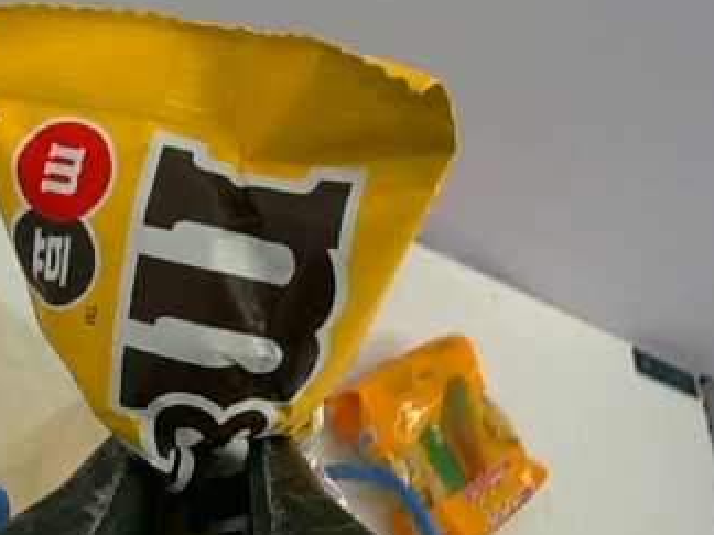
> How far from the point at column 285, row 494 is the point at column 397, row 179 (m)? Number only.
0.039
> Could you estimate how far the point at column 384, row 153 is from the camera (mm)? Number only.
102
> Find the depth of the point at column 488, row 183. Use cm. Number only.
79.5
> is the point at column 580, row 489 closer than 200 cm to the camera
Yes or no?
Yes
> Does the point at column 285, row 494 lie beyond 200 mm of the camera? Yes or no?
No
